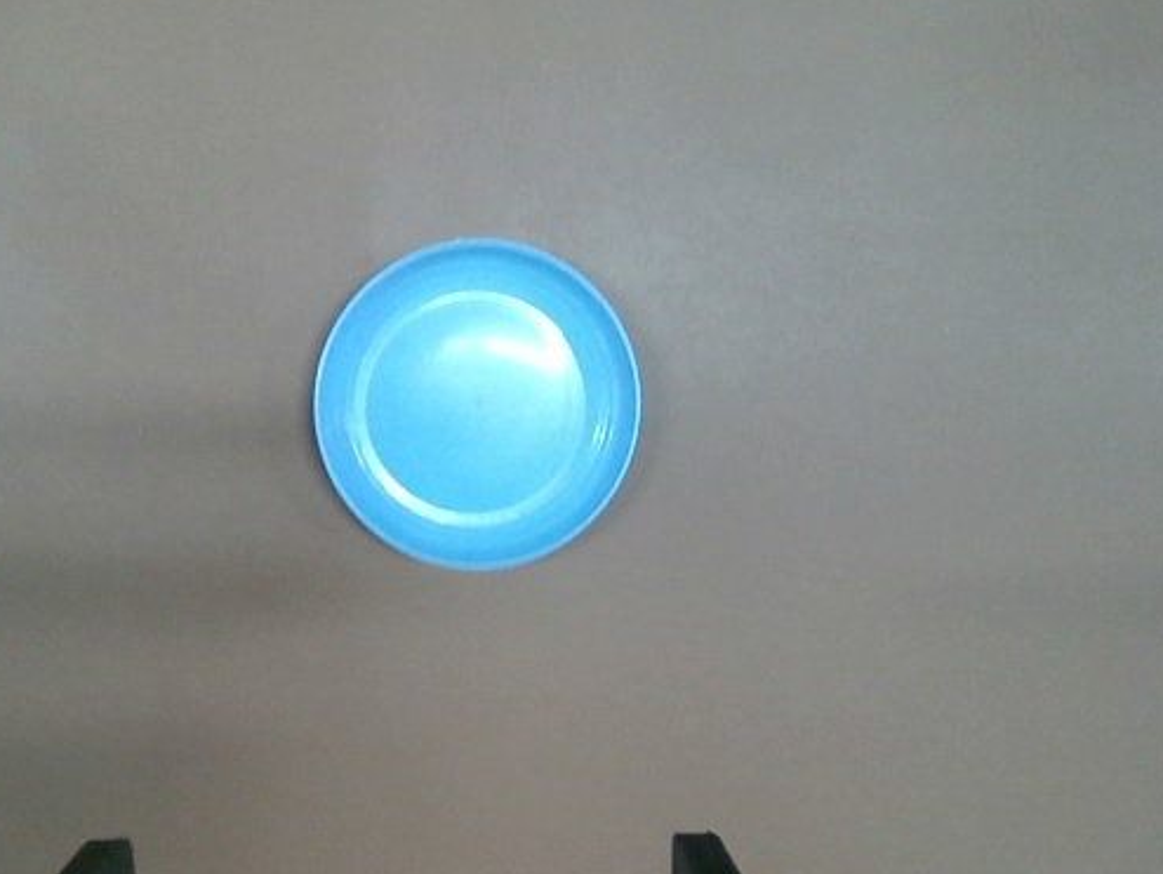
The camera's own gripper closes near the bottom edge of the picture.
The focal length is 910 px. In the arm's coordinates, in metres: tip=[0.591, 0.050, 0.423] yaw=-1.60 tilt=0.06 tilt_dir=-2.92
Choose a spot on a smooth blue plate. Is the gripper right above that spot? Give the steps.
Smooth blue plate: at (476, 396)
Going straight down, the gripper lands at: (431, 501)
Gap right in the picture: about 0.029 m
Gap up in the picture: about 0.064 m
Picture right, in the arm's axes = (cos(yaw), sin(yaw)) = (cos(-1.60), sin(-1.60)) = (-0.029, -1.000)
Picture up, in the arm's axes = (-sin(yaw), cos(yaw)) = (1.000, -0.029)
Move = gap right * picture right + gap up * picture up = 0.029 * (-0.029, -1.000) + 0.064 * (1.000, -0.029) = (0.063, -0.031) m
New position = tip + move = (0.591, 0.050) + (0.063, -0.031) = (0.654, 0.019) m
Distance to move = sqrt(0.063^2 + (-0.031)^2) = 0.070 m
Lined up (within 0.02 m)? 0.070 >= 0.02, so no
